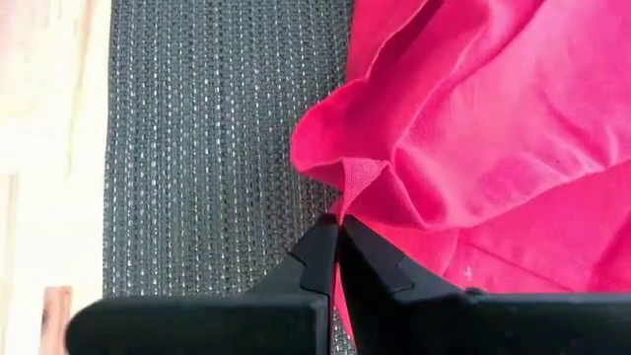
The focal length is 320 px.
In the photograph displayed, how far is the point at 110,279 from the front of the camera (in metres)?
0.170

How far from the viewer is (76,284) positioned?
168 mm

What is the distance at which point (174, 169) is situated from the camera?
18.1 cm

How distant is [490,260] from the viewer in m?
0.182

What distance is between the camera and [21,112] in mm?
181

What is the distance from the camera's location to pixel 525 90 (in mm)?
184

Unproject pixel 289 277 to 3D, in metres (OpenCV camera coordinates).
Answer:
(-0.005, 0.020, 0.064)

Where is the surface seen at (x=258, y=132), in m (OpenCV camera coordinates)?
(-0.033, -0.027, 0.188)

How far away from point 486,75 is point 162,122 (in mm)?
187

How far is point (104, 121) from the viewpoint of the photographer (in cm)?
18.3

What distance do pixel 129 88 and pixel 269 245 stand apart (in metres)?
0.124

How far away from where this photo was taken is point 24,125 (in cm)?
18.0

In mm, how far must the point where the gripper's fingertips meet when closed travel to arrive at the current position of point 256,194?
85

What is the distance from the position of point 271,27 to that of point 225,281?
0.508ft

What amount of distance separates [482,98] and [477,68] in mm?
17

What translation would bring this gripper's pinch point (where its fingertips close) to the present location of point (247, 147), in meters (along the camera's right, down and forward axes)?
(-0.050, -0.037, 0.076)

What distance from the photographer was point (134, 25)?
19.4 cm

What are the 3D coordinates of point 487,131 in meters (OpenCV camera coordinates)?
(0.096, -0.026, 0.178)

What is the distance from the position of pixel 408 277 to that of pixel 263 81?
160 mm

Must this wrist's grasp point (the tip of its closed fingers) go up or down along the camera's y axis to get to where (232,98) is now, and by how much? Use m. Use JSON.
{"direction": "up", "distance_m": 0.067}

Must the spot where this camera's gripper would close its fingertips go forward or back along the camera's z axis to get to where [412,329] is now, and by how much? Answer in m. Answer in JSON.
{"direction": "back", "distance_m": 0.063}

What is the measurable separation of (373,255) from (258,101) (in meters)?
0.142
